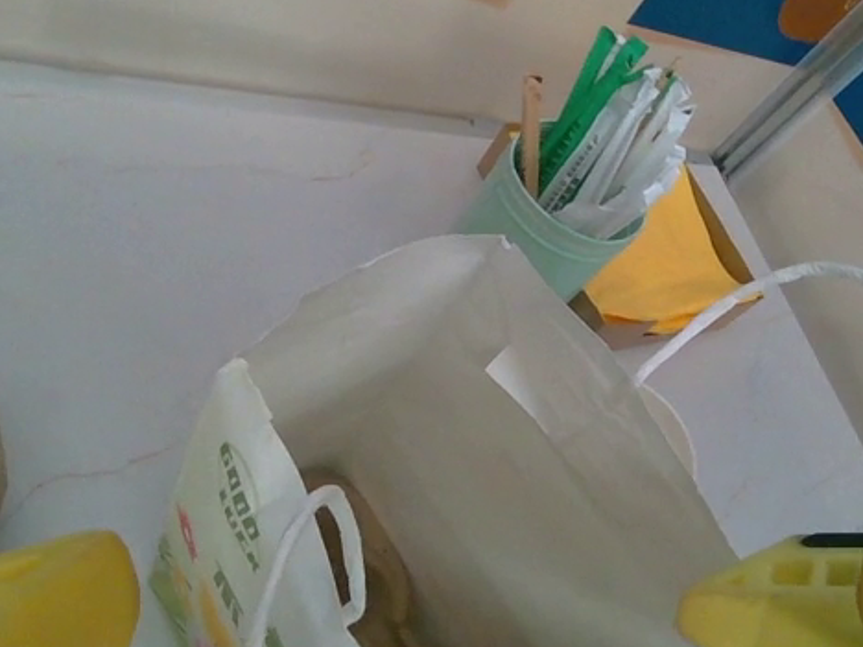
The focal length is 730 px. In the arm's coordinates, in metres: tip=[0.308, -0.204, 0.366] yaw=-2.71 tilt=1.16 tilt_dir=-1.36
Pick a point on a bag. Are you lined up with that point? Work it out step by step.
Bag: at (436, 376)
Spot straight below the gripper: below the image
Error right in the image: about 0.055 m
Error up in the image: about 0.132 m
Image right, in the arm's axes = (cos(yaw), sin(yaw)) = (cos(-2.71), sin(-2.71)) = (-0.908, -0.418)
Image up, in the arm's axes = (-sin(yaw), cos(yaw)) = (0.418, -0.908)
Move = error right * image right + error up * image up = 0.055 * (-0.908, -0.418) + 0.132 * (0.418, -0.908) = (0.005, -0.143) m
New position = tip + move = (0.308, -0.204) + (0.005, -0.143) = (0.313, -0.347) m
Length of the move = sqrt(0.005^2 + (-0.143)^2) = 0.143 m
Lined up (within 0.02 m)? 0.143 >= 0.02, so no
